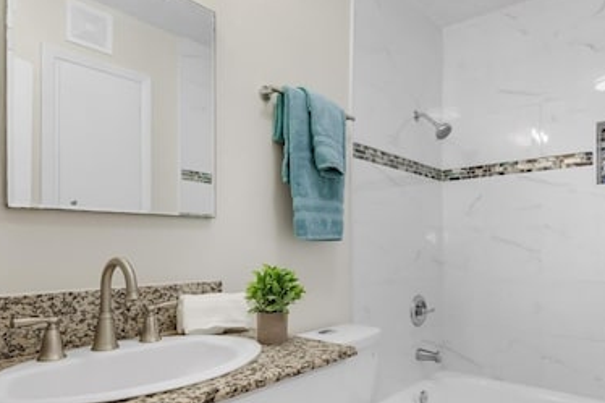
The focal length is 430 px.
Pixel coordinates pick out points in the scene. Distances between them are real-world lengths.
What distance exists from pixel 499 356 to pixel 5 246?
2216 millimetres

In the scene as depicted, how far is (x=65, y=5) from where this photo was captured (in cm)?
124

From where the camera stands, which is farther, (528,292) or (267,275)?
(528,292)

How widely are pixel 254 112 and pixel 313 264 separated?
0.62 metres

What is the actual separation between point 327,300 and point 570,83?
1665 millimetres

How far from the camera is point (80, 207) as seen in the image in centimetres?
119

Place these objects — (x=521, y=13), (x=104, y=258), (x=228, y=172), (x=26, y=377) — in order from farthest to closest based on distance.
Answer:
(x=521, y=13)
(x=228, y=172)
(x=104, y=258)
(x=26, y=377)

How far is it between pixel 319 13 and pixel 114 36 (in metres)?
0.90

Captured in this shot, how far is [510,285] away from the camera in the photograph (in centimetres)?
222

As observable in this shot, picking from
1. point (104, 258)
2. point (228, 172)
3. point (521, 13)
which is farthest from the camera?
point (521, 13)

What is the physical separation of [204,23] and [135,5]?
213mm

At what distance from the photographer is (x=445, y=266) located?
251 centimetres

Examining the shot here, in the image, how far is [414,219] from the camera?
2.33 meters

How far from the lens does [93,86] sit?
1266 millimetres

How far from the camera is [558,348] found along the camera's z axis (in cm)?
200

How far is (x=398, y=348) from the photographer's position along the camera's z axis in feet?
6.89

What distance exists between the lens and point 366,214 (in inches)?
79.0

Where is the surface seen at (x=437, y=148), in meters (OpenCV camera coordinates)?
(0.83, -0.32, 2.59)

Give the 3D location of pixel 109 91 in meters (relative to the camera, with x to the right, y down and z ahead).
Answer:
(-0.49, -0.28, 1.30)

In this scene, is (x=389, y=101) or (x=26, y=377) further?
(x=389, y=101)

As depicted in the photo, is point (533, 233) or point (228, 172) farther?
point (533, 233)

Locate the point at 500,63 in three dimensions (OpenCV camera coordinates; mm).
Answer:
(1126, -765, 2411)

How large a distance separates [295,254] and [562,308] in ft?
4.72
